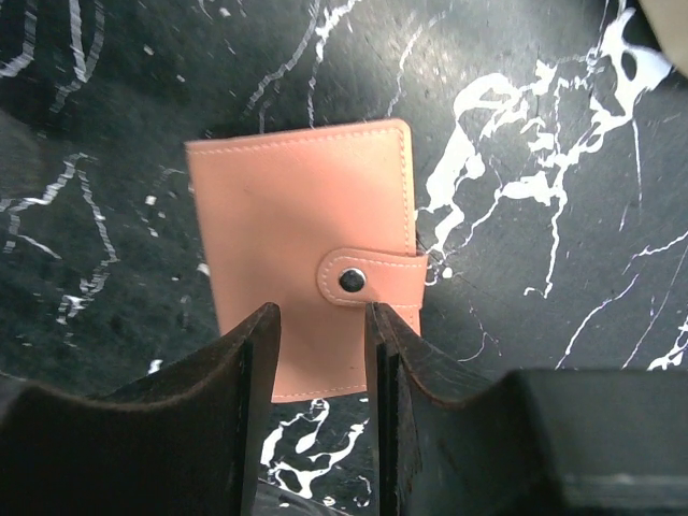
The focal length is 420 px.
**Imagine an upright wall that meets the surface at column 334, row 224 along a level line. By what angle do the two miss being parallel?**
84°

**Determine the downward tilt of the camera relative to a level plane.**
68°

